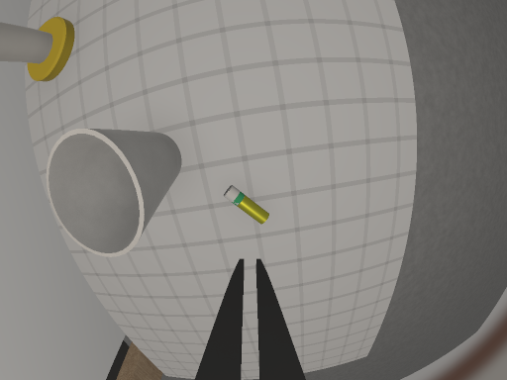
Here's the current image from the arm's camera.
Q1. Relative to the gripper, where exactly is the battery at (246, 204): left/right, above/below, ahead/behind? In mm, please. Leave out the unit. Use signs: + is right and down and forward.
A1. -4, -13, 77

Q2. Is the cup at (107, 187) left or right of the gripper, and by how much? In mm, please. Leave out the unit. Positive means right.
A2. -129

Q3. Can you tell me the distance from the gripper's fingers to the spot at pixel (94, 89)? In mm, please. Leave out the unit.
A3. 247

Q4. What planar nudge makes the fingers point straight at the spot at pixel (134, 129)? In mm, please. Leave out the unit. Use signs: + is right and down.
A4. -123, -92

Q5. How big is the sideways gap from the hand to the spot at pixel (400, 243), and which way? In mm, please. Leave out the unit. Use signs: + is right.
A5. 215

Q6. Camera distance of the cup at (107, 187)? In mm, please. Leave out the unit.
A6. 165

